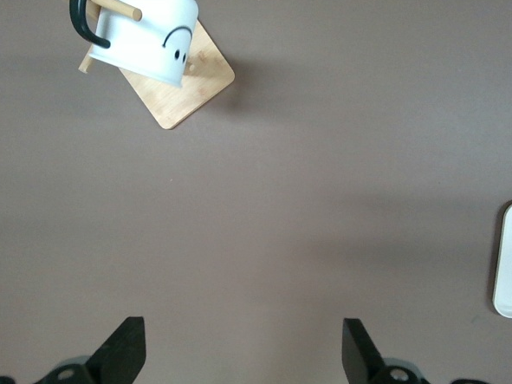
EE vertical move in image to aim at the black handle at (78, 18) ... Up
offset from gripper axis to the cup at (150, 47) ... 93 millimeters left, then 195 millimeters up
fingertip-to-black handle at (78, 18) lateral offset ... 146 millimeters left
